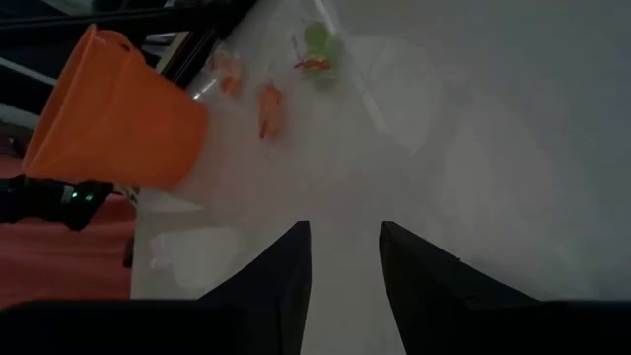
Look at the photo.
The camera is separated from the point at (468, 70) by 0.159 meters.
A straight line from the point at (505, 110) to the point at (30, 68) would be 0.481 meters long.
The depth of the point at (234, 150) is 0.287 meters.
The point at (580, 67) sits 0.127 meters from the camera.
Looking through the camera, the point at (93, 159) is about 0.276 meters away.
